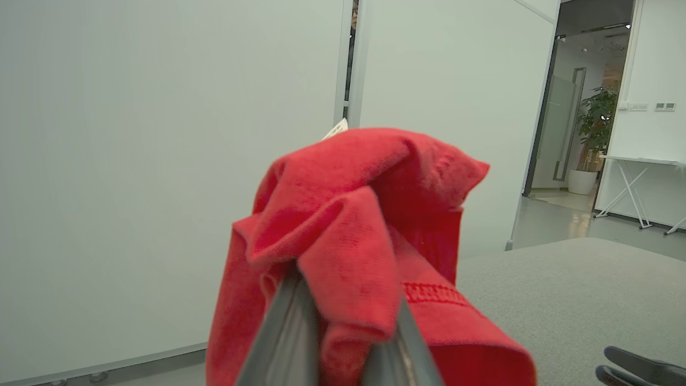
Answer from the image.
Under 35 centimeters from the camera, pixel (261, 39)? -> Nope
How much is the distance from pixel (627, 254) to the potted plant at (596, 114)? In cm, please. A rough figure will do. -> Around 431 centimeters
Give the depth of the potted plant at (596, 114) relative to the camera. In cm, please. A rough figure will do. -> Around 407 centimeters
